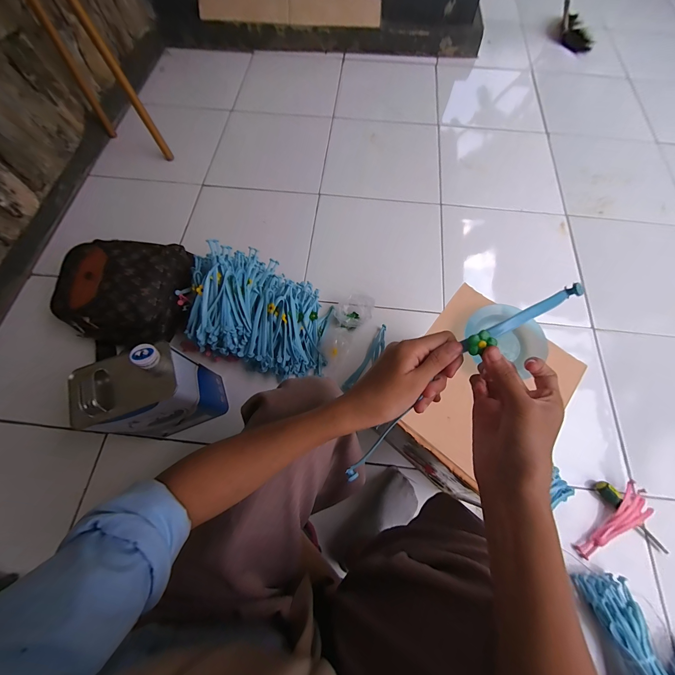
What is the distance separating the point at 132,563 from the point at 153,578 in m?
0.03

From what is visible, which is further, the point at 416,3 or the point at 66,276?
the point at 416,3

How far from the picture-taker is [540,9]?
1200mm

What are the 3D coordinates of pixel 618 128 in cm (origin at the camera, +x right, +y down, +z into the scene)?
(105.5, -78.5, 107.4)

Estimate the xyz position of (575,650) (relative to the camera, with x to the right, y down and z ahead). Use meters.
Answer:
(0.158, 0.207, 0.190)

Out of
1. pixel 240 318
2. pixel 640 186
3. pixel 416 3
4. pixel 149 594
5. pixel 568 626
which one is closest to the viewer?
pixel 568 626

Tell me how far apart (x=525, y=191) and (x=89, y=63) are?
1.46m

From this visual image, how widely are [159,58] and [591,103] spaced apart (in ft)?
5.69

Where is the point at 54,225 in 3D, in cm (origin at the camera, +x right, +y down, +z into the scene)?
(-82.1, -32.5, 83.0)

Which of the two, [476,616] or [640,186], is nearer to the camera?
[476,616]

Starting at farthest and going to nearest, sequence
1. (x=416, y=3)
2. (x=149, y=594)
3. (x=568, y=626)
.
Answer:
(x=416, y=3) → (x=149, y=594) → (x=568, y=626)

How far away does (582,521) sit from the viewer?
59.1 cm

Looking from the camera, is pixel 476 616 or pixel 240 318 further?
pixel 240 318

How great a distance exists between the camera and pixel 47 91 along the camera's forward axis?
31.93 inches

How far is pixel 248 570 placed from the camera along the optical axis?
334 millimetres

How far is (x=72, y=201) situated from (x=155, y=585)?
1.09 meters

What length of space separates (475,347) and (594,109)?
1562 millimetres

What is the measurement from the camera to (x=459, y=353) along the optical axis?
249mm

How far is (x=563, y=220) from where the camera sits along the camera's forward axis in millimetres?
868

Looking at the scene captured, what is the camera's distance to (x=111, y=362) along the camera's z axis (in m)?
0.49

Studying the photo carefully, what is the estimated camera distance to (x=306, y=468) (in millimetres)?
304

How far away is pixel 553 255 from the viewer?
2.822 feet

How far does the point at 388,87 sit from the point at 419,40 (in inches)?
9.77
